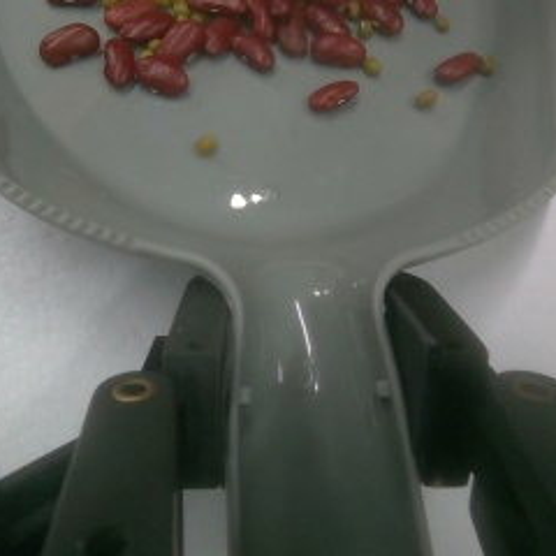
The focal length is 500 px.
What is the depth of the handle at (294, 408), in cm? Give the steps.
True span: about 2.6 cm
Edge pixels: (232, 408), (399, 408)
Span in the image = 399 - 232 = 167 px
Distance = focal length * true span / span in the image = 500 * 2.6 / 167 = 7.8 cm
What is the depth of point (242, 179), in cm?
12.0
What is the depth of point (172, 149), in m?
0.123
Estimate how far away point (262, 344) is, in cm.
8.6
